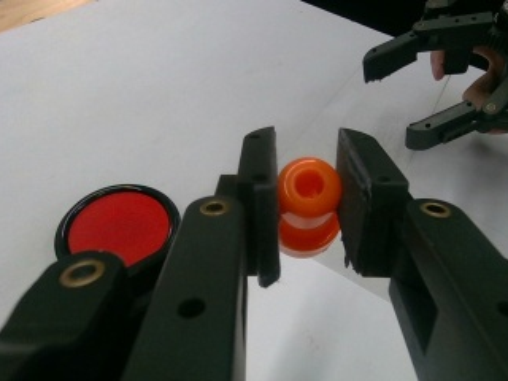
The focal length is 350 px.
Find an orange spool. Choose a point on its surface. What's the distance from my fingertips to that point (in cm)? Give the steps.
Where the fingertips would meet: at (297, 175), depth: about 10.8 cm
Orange spool: at (308, 181), depth: about 10.5 cm
Forward = object depth - fingertip depth = 10.5 - 10.8 = -0.3 cm
Right of the fingertips: about 0.3 cm
Down from the fingertips: about 0.2 cm
Distance = sqrt(forward^2 + right^2 + down^2) = sqrt((-0.3)^2 + 0.3^2 + 0.2^2) = 0.5 cm
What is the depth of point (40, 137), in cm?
25.2
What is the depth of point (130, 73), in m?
0.315
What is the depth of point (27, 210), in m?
0.214
